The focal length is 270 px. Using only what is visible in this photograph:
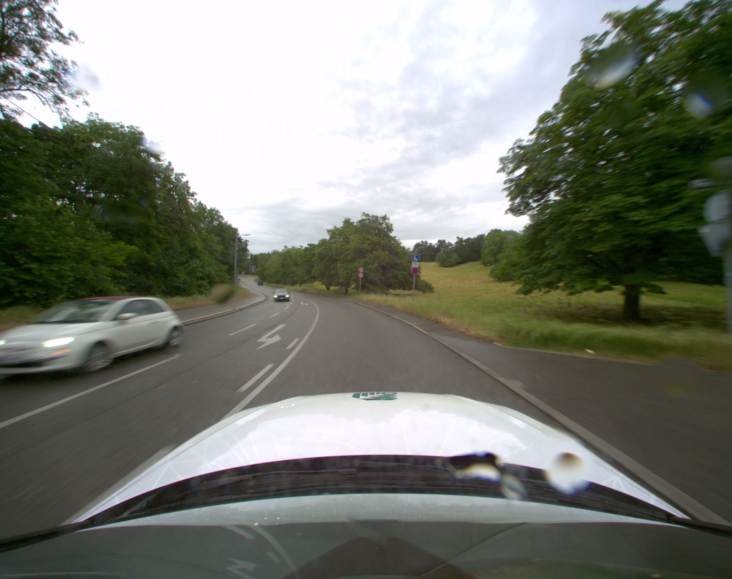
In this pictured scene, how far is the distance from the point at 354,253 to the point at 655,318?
96.8ft

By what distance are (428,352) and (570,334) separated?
362 cm

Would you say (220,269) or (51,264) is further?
(220,269)

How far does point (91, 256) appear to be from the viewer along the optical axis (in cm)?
1554

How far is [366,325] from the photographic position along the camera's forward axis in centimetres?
1122

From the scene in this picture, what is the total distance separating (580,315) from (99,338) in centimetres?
1834

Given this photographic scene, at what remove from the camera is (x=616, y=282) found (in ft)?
34.3

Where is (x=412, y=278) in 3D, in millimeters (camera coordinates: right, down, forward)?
(5619, -1329, 37340)

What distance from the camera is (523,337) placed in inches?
301

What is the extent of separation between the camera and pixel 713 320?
1168 centimetres

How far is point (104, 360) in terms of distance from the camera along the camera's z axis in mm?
6141

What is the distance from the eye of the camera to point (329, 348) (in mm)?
7146

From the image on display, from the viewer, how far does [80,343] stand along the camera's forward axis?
18.3ft

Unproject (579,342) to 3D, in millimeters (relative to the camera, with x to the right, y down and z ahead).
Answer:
(5067, 1320, 6673)

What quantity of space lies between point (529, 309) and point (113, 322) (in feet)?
64.0

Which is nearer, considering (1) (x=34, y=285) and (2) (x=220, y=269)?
(1) (x=34, y=285)

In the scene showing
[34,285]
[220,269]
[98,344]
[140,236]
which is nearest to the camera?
[98,344]

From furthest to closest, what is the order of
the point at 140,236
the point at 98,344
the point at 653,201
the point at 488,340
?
the point at 140,236 → the point at 653,201 → the point at 488,340 → the point at 98,344

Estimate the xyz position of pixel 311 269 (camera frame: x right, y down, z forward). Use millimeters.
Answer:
(-12485, -3856, 57578)

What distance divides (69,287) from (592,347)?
21534 mm

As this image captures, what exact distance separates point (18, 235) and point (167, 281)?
10569 mm

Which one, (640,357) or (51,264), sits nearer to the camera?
(640,357)

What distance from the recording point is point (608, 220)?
9918mm
